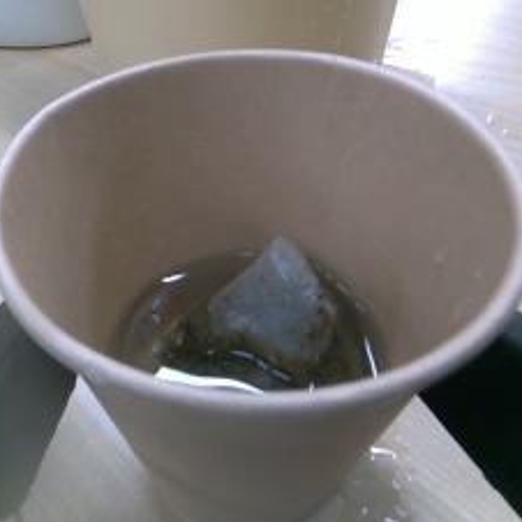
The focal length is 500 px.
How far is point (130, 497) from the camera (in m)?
0.121
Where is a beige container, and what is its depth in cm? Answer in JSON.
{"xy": [142, 28], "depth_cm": 18.8}
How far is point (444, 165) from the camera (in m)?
0.080
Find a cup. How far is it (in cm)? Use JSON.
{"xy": [218, 151], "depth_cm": 10.7}
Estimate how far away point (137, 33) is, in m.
0.191
